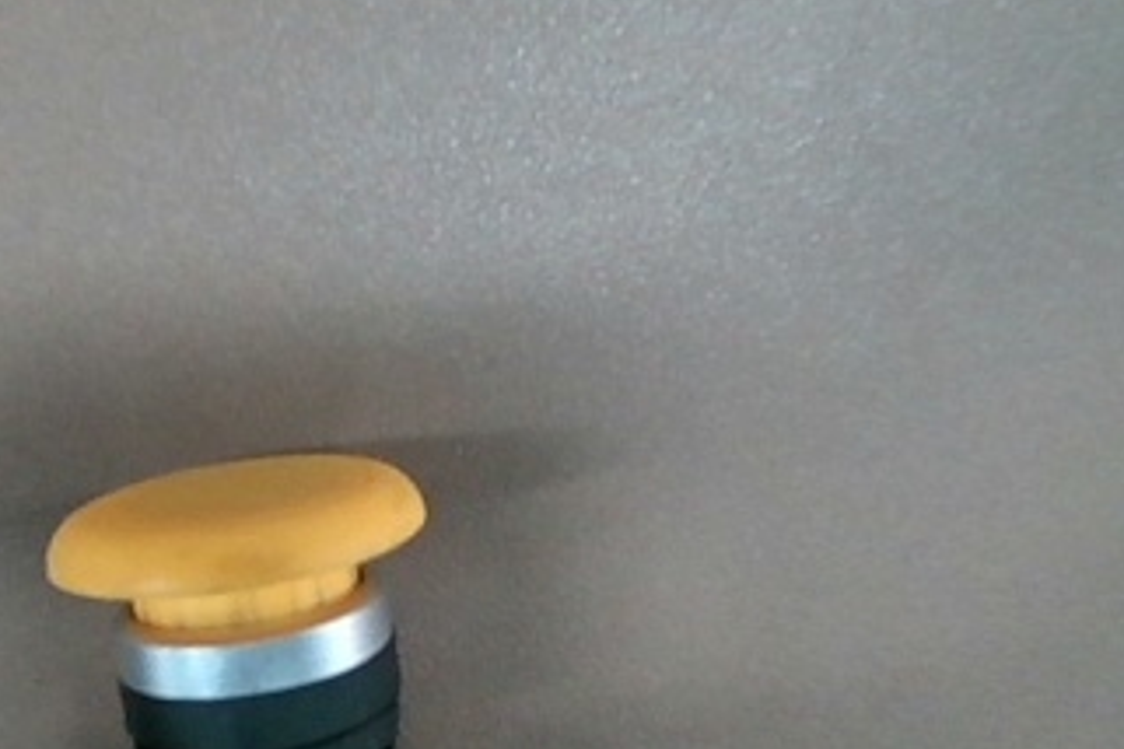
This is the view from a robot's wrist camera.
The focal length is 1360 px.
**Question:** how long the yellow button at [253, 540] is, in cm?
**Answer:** 3.8cm.

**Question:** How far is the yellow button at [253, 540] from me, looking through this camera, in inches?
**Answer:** 5.3in.

